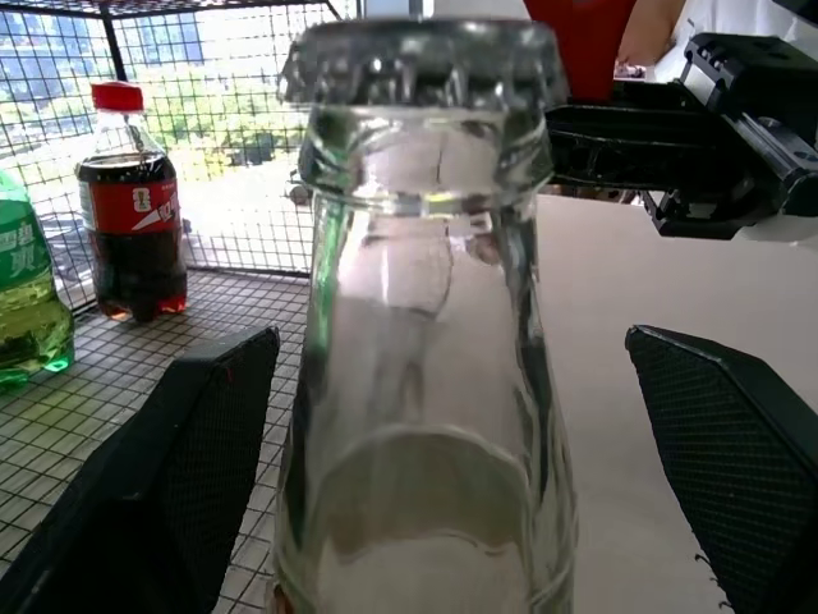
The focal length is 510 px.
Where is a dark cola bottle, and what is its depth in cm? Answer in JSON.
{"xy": [129, 198], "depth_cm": 33.1}
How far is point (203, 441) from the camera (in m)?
0.066
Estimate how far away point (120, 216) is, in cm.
33.3
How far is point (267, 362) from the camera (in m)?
0.091
